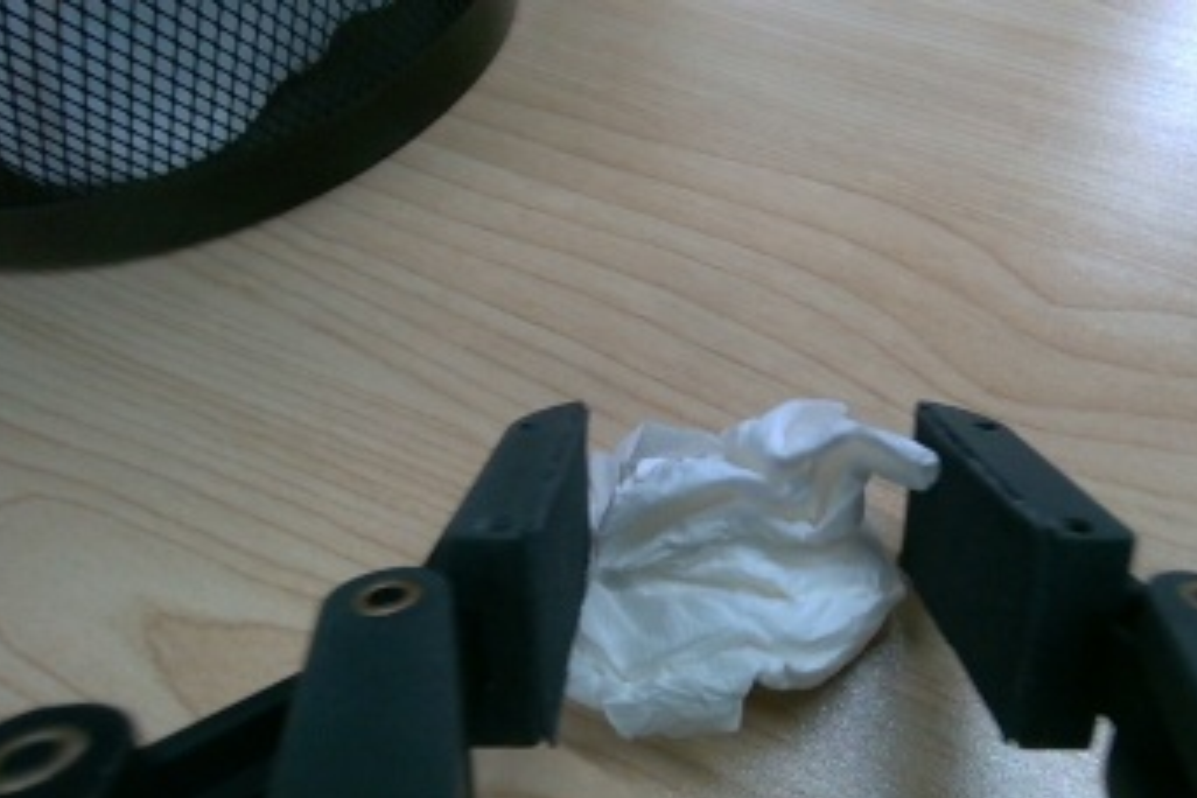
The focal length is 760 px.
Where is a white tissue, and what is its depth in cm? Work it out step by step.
Position in the image: (743, 586)
Edge pixels: (736, 727), (770, 410)
Span in pixels = sqrt((770 - 736)^2 + (727 - 410)^2) = 319 px
True span: about 3.8 cm
Depth = focal length * true span / span in pixels = 760 * 3.8 / 319 = 9.1 cm
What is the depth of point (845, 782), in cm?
9.7
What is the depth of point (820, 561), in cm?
9.0
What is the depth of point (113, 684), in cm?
11.0
